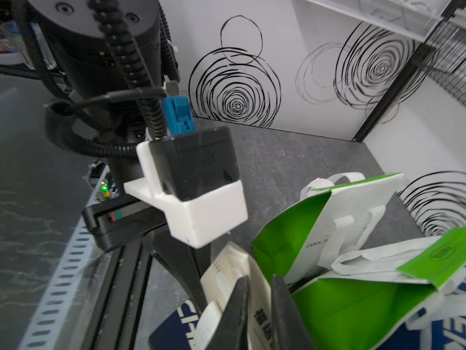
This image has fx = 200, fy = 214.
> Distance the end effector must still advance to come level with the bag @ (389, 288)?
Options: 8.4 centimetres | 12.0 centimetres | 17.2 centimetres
8.4 centimetres
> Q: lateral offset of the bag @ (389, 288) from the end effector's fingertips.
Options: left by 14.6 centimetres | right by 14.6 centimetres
right by 14.6 centimetres
